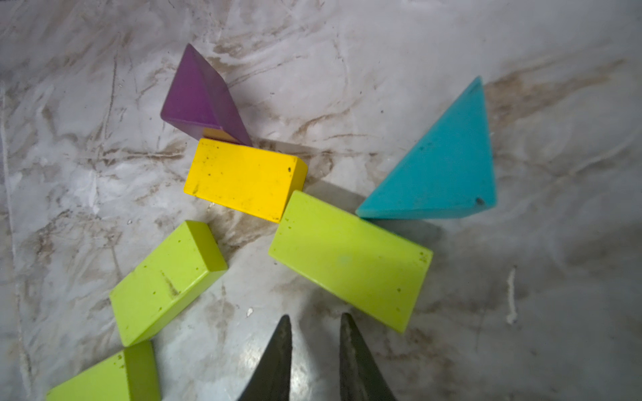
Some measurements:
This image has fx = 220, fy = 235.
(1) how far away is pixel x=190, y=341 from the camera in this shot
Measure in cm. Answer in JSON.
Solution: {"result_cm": 11.8}
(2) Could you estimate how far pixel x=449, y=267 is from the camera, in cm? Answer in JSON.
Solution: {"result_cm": 9.0}
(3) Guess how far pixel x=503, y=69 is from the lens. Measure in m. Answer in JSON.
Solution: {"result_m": 0.098}
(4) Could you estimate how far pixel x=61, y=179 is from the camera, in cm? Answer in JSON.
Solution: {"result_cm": 17.7}
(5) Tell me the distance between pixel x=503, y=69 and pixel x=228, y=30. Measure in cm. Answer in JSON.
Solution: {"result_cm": 16.1}
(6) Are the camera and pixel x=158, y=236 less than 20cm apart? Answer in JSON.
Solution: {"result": true}
